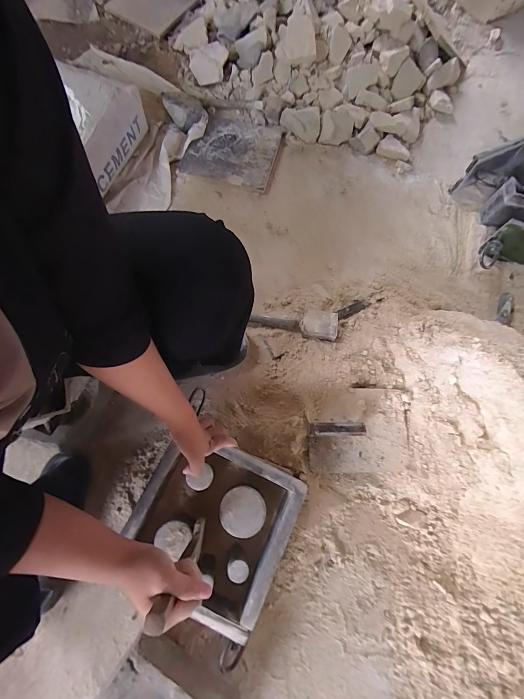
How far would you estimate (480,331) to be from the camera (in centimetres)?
61.7

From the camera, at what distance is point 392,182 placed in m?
0.942

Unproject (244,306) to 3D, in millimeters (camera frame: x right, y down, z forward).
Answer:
(-22, -57, 419)

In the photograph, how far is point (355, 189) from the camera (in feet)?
3.023

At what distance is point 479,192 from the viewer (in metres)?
0.915

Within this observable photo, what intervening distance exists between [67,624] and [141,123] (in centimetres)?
109.7

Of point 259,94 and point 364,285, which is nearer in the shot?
point 364,285

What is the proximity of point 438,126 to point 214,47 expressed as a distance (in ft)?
2.368

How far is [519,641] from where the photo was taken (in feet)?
1.834

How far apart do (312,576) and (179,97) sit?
1204 millimetres

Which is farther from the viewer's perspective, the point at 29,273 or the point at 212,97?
the point at 212,97

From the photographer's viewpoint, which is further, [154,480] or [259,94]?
[259,94]

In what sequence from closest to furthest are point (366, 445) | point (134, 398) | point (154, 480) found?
1. point (134, 398)
2. point (154, 480)
3. point (366, 445)

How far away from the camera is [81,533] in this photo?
13.95 inches

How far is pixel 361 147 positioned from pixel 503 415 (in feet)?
2.690

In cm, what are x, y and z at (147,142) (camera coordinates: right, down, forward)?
(-32.4, -58.4, 90.3)

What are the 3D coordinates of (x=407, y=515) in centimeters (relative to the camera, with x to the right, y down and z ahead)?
(28.9, 32.9, 63.4)

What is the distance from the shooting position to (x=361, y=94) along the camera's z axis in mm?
961

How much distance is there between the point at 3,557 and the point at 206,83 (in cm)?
120.2

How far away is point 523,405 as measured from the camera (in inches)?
21.22

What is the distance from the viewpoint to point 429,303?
811 millimetres

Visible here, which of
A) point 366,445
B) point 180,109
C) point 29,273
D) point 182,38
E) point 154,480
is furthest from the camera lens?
point 182,38

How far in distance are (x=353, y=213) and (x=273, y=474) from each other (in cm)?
71.5
